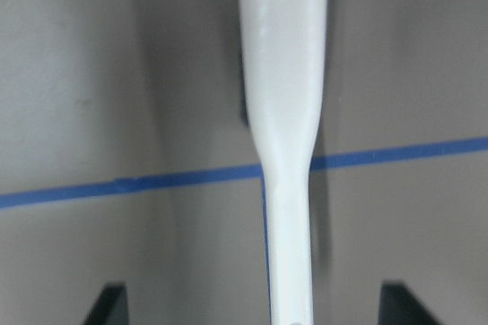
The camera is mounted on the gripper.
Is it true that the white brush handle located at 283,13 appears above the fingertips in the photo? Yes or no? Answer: yes
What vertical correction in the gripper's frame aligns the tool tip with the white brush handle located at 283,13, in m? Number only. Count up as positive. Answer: 0.109
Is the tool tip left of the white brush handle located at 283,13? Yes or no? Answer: yes
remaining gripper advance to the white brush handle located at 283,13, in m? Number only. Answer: 0.037
